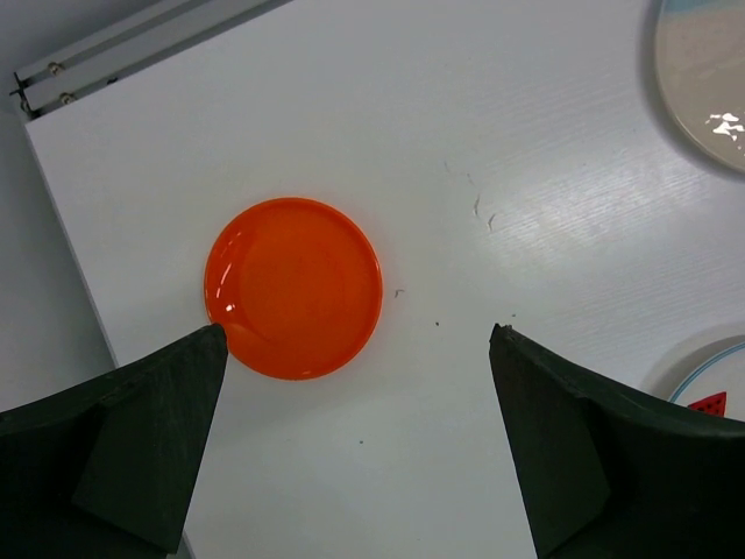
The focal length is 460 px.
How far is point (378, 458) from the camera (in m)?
0.397
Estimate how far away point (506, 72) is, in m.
0.365
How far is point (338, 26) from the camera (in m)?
0.377
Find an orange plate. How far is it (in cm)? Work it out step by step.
Pixel: (293, 282)
Edge pixels: (245, 211), (343, 364)
Apparent size = sqrt((343 - 245)**2 + (364 - 211)**2) = 182 px
True size ~ 15.1 cm
Depth = focal length * true size / apparent size = 460 * 15.1 / 182 = 38.2 cm
